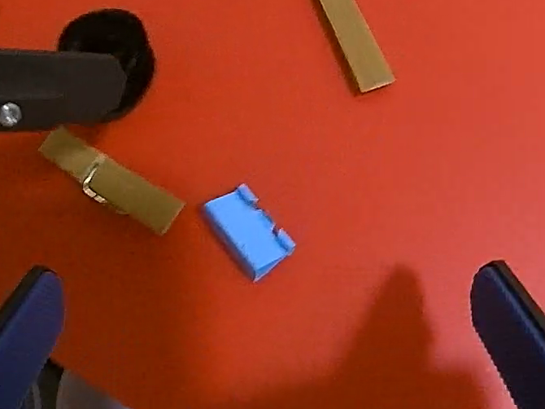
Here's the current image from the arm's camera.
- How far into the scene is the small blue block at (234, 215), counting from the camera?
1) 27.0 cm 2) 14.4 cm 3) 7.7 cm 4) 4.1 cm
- 2)
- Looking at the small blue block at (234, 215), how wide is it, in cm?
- 1.5 cm
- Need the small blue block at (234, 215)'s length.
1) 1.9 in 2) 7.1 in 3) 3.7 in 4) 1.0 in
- 4)
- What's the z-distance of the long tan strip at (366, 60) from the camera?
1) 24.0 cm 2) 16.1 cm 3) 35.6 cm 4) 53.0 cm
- 2)
